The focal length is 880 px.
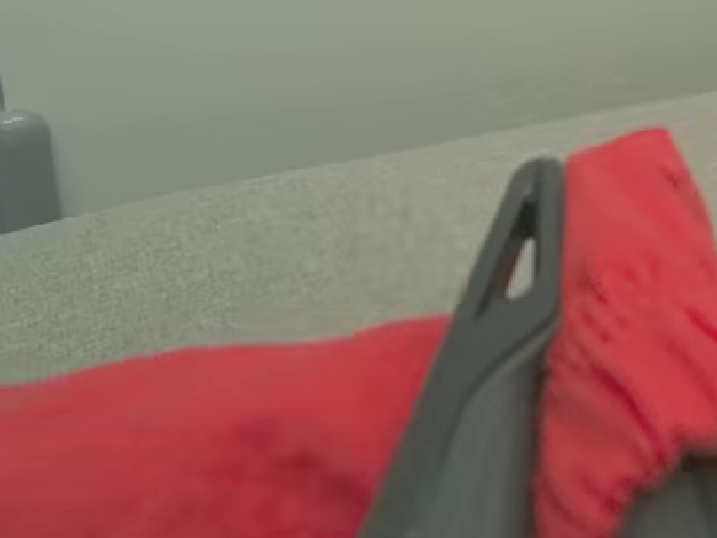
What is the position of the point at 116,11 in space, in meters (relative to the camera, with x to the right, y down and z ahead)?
(-0.154, -0.167, 0.587)

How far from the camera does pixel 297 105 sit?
0.688 m

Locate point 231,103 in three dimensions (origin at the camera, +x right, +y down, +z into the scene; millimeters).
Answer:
(-92, -123, 666)

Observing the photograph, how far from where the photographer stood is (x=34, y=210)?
656 millimetres

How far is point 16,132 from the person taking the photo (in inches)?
24.17

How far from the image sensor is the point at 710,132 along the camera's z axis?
408mm

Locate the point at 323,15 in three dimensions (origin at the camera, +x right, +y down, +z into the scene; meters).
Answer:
(-0.027, -0.186, 0.639)

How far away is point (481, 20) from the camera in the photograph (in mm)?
691

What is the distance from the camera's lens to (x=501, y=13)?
69.2 cm

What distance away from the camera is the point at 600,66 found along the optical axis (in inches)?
30.43

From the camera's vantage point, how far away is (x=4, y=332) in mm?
319

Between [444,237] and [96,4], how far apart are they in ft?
1.127

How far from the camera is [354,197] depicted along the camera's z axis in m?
0.379
